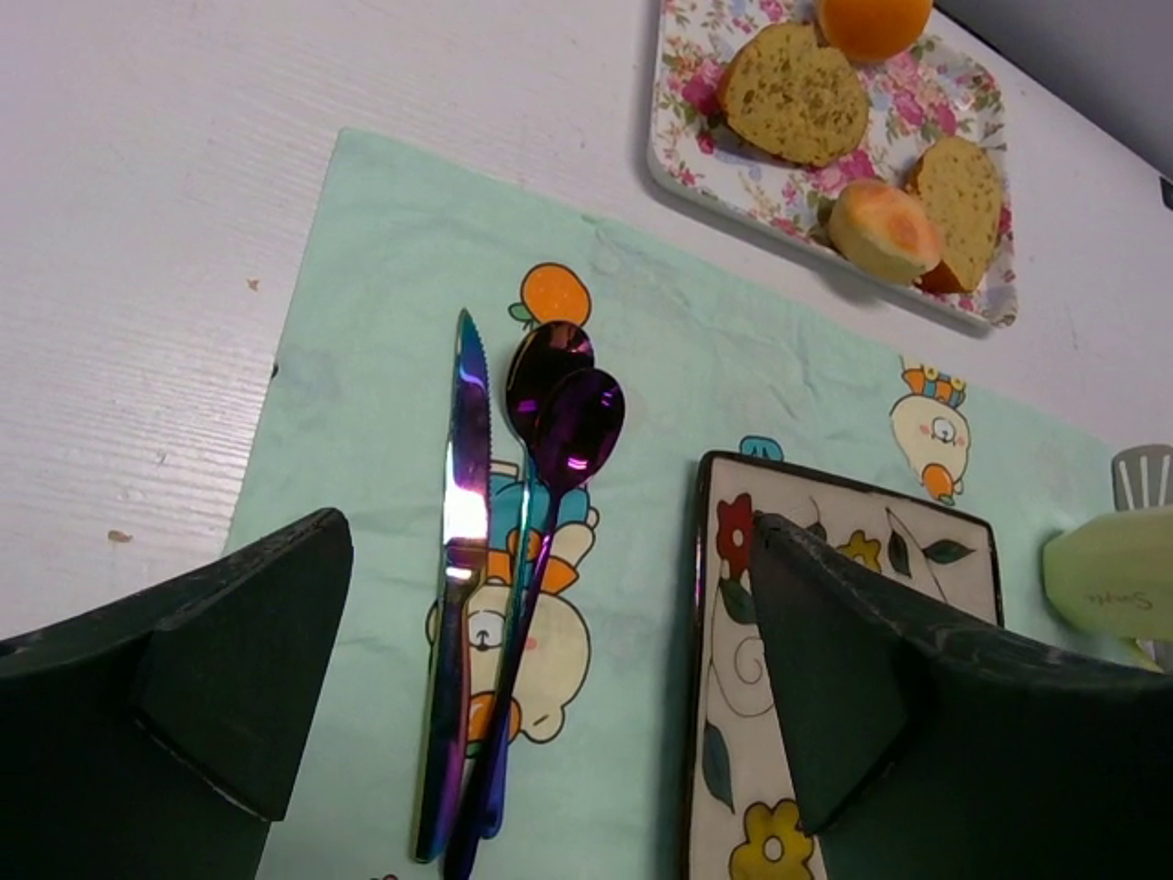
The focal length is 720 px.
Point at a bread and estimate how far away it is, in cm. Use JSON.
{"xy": [792, 96], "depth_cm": 39.0}
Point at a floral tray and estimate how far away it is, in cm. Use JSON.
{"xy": [930, 92], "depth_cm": 51.2}
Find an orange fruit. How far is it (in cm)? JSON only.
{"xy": [869, 32], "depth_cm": 44.4}
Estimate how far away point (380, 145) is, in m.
0.31
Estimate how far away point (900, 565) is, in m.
0.39
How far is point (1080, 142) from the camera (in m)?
0.61
